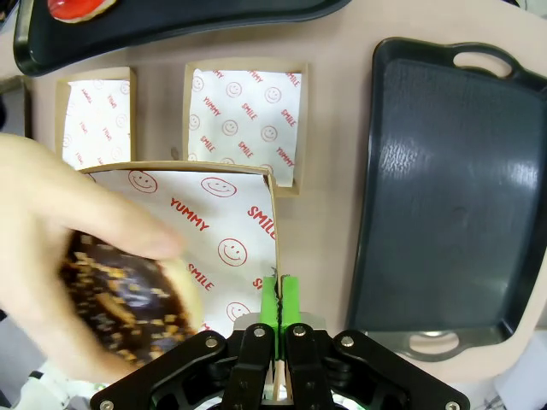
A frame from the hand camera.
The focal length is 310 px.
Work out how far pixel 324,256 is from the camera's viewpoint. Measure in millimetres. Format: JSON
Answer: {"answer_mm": 377}
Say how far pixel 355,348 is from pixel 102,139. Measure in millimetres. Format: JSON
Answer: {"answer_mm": 394}
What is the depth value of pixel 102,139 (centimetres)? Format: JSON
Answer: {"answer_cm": 36.2}
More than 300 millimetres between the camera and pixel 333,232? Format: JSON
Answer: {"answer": true}
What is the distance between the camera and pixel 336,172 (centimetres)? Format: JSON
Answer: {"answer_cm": 34.6}
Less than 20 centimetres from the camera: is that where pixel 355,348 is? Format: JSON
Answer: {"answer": true}
